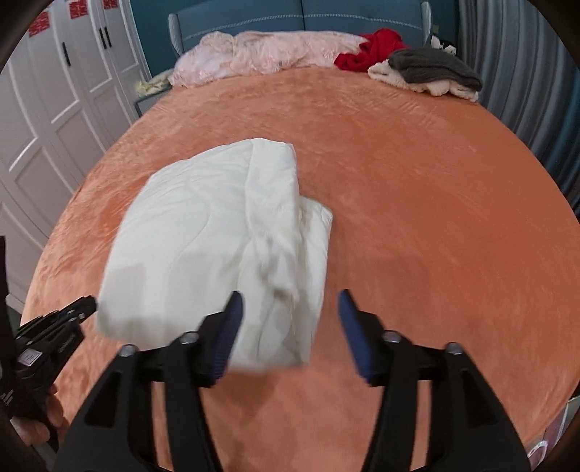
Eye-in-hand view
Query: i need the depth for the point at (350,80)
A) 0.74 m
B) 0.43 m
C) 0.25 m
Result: A) 0.74 m
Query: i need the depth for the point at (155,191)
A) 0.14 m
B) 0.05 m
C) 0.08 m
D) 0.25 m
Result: D) 0.25 m
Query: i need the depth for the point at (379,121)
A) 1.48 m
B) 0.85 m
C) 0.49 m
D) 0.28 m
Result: C) 0.49 m
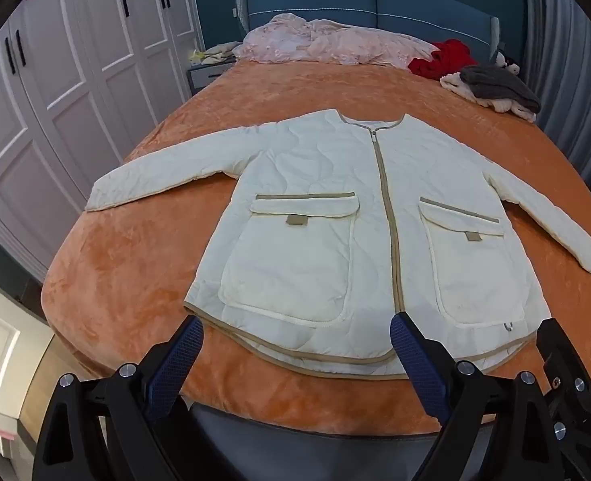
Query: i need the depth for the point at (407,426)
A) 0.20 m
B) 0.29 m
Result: A) 0.20 m
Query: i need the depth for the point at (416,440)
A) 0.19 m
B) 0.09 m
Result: A) 0.19 m
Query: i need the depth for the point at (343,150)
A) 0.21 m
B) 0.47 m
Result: B) 0.47 m
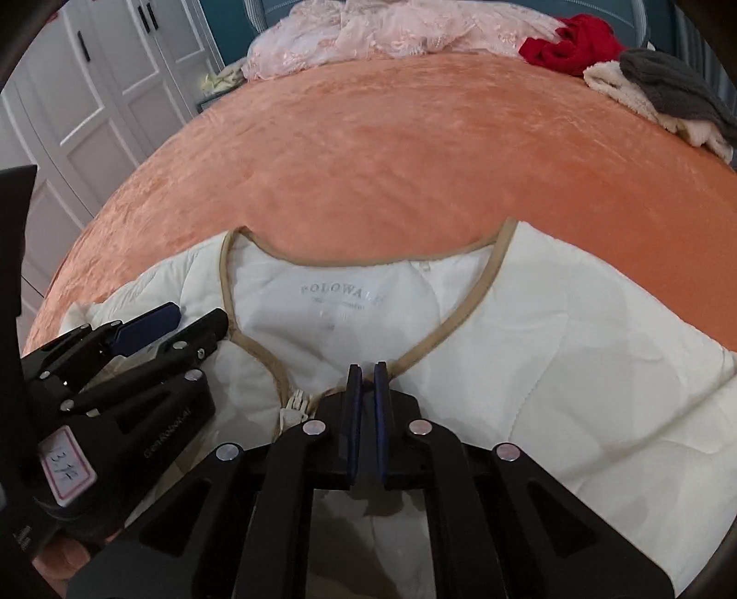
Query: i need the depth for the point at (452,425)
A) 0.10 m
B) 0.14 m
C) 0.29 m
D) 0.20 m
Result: A) 0.10 m
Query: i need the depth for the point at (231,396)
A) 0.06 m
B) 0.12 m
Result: B) 0.12 m
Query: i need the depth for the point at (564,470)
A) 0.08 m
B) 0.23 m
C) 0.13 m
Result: A) 0.08 m
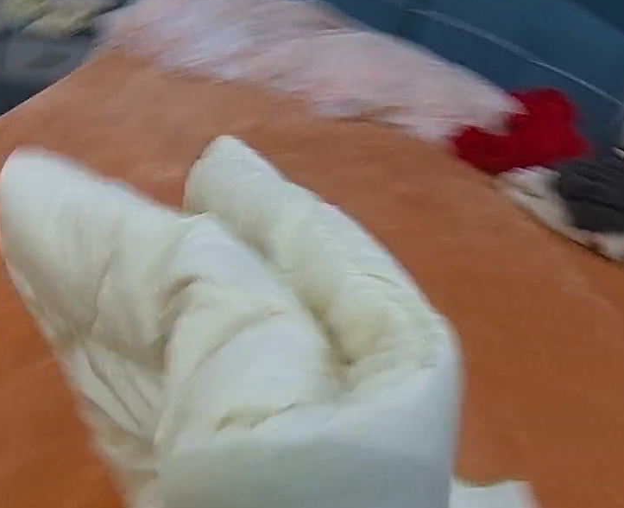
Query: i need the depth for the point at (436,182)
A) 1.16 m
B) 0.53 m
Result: A) 1.16 m
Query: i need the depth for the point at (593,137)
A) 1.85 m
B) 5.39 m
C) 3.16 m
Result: A) 1.85 m
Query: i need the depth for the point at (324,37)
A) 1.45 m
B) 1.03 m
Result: A) 1.45 m
